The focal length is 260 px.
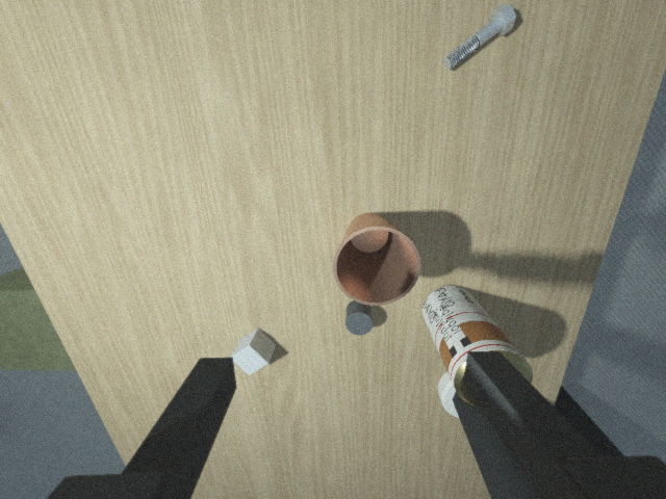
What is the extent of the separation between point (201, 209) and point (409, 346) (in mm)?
330

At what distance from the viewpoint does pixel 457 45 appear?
9.60 inches

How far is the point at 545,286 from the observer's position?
1.058 feet

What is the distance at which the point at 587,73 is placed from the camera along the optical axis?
0.245 m

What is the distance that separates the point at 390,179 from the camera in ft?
0.951

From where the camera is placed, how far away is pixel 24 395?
1.724 meters

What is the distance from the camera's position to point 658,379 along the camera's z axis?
1.351m

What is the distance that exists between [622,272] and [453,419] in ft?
4.411

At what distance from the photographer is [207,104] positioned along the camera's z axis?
0.276 m

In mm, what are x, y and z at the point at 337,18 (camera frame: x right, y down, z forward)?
(4, -215, 243)

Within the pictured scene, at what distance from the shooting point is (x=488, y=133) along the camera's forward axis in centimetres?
26.8

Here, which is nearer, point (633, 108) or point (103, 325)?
point (633, 108)

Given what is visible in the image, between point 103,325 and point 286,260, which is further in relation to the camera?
point 103,325

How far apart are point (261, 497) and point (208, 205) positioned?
0.585m

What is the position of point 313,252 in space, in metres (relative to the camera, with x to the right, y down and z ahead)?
(-0.024, 0.003, 0.327)

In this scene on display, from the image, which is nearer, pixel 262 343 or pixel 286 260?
pixel 286 260

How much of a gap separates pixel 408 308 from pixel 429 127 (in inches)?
8.59
